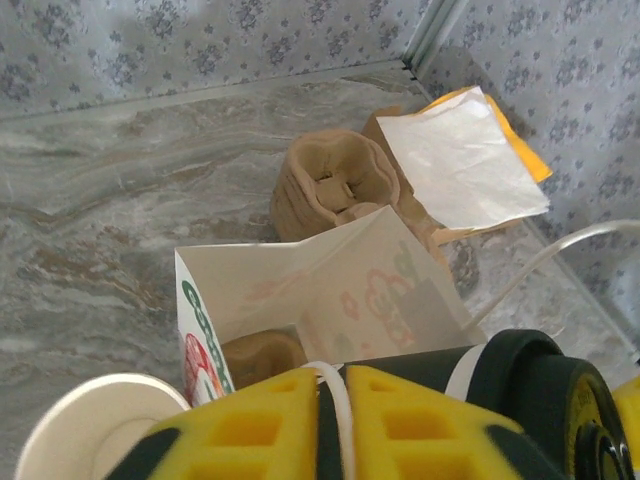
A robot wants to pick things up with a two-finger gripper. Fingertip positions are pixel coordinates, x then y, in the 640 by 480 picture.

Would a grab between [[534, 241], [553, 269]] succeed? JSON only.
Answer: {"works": true}

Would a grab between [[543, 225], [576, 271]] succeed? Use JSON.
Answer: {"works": true}

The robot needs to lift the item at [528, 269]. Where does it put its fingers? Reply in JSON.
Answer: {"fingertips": [[540, 236], [565, 267]]}

